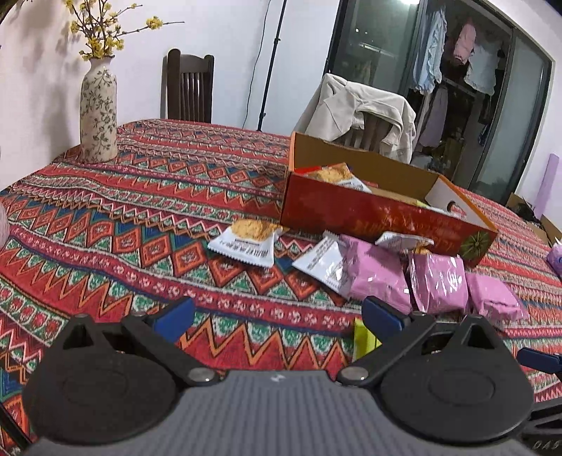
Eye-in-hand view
Pixel x=172, y=28 appears at a camera distance of 62.0 centimeters.
Between pixel x=290, y=79 and pixel x=287, y=148, the one lying at greater depth is pixel x=290, y=79.
Pixel x=296, y=86 lies at roughly 170.4 centimeters from the camera.
